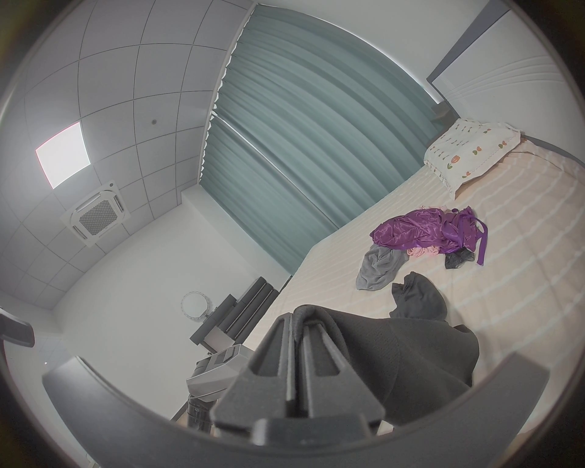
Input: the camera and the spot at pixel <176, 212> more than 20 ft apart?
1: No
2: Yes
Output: 1: No
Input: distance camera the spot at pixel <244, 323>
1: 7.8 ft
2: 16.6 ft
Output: 1: 7.8 ft
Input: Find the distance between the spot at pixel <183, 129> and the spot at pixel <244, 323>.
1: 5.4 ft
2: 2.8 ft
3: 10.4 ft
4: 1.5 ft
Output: 3: 10.4 ft
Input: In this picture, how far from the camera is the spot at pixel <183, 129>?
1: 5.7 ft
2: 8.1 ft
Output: 1: 5.7 ft
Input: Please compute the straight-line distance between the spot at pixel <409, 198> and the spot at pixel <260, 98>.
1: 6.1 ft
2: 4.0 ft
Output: 1: 6.1 ft
